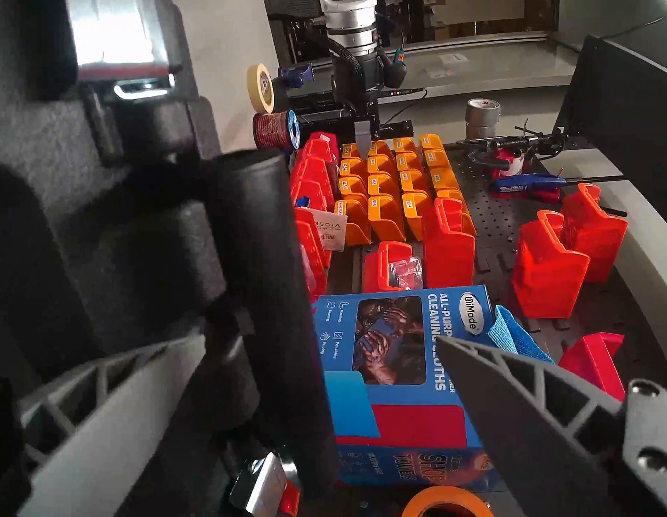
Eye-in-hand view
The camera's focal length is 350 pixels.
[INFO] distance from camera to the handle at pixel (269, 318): 88 millimeters
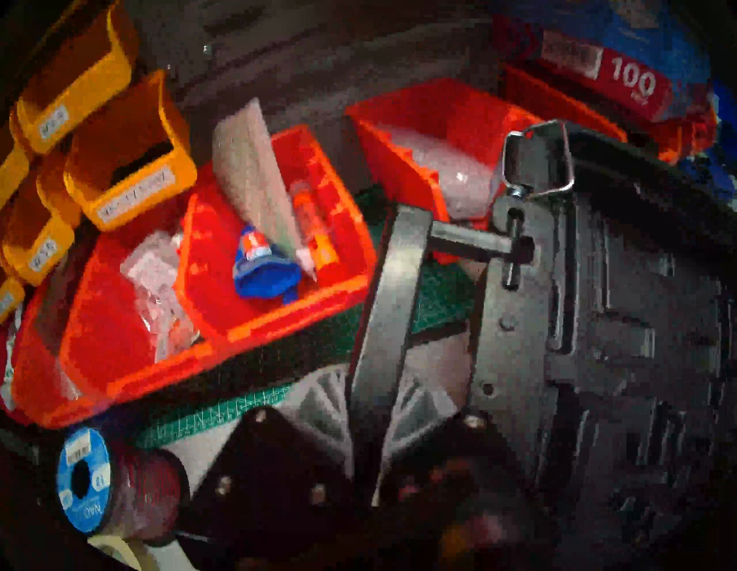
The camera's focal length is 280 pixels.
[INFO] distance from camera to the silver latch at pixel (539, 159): 128 millimeters
